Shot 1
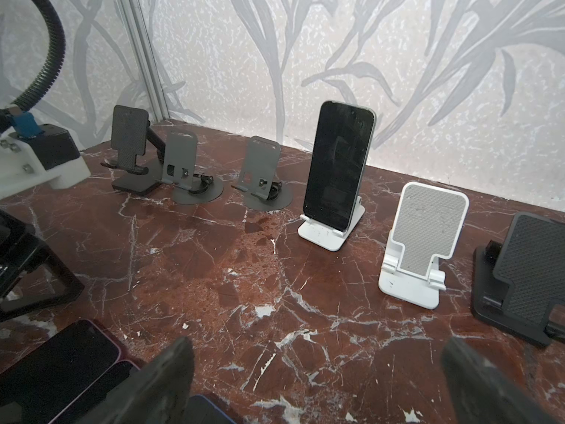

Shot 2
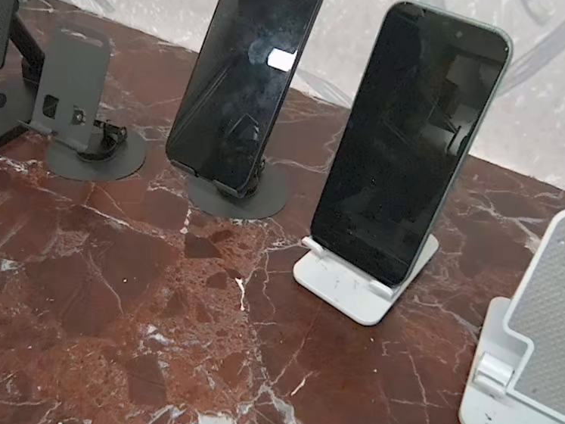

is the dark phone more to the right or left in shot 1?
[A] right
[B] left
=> [B] left
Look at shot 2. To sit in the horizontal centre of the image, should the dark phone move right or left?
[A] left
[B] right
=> [A] left
